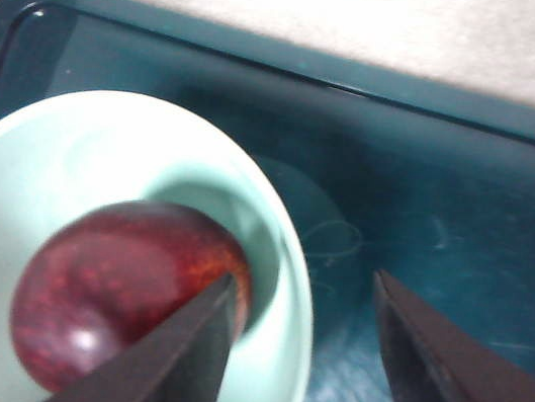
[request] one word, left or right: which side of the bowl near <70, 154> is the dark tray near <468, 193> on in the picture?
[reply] Right.
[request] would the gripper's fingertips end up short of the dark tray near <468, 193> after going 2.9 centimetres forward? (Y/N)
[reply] Y.
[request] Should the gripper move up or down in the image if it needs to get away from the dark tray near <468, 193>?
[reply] Down.
